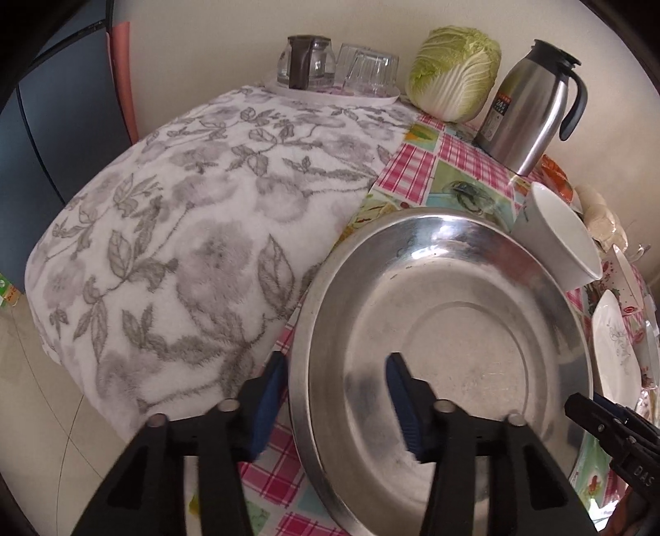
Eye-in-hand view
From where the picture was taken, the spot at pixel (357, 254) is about 5.4 in away.
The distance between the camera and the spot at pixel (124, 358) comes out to 4.5 in.
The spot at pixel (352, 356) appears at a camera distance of 5.4 in.
